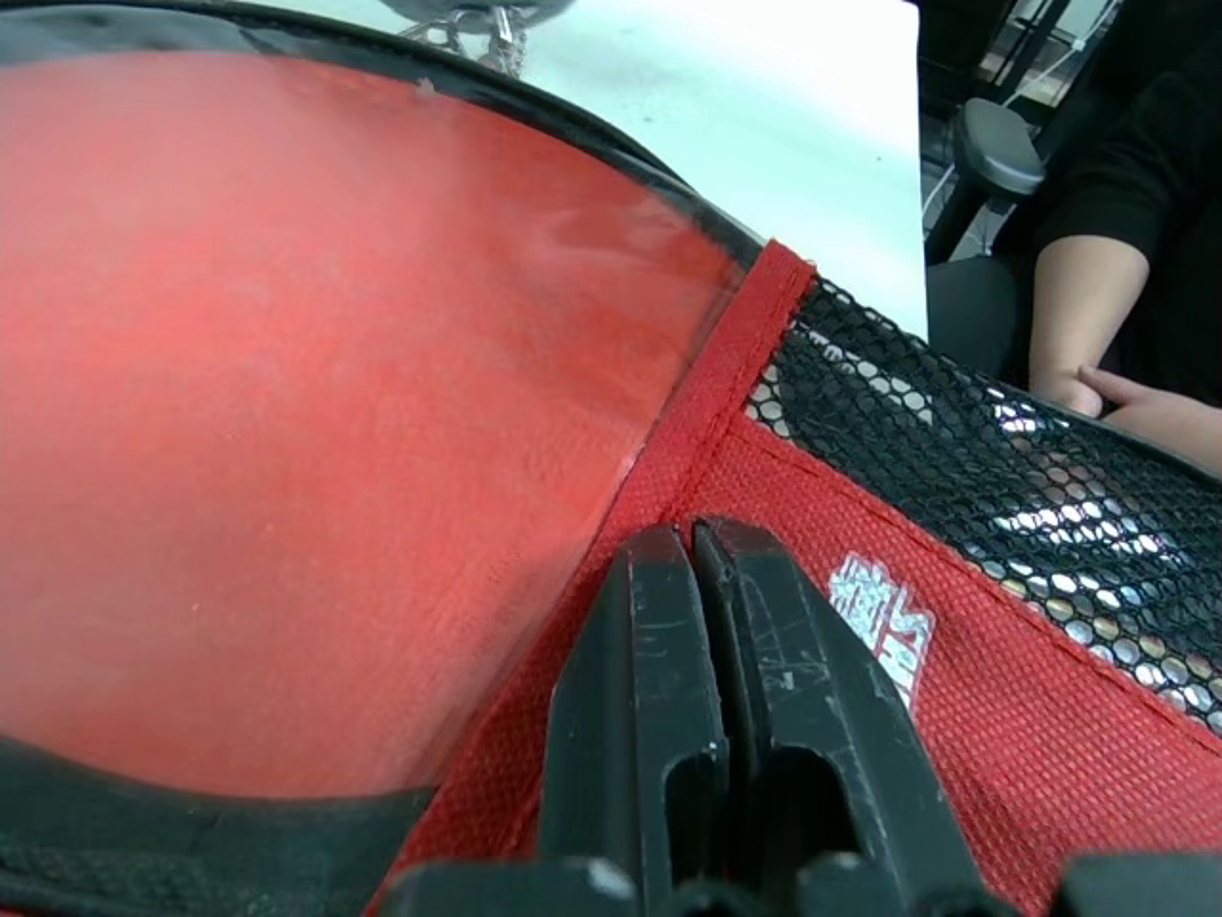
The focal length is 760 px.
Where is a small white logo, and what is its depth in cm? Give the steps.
Position in the image: (883, 621)
Edge pixels: (844, 558), (921, 664)
Size in pixels = √((921 - 844)² + (664 - 558)²) = 131 px
True size ≈ 1.8 cm
Distance = focal length × true size / size in pixels = 760 × 1.8 / 131 = 10.4 cm
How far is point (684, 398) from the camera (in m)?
0.123
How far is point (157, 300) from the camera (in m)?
0.114
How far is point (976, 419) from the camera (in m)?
0.132
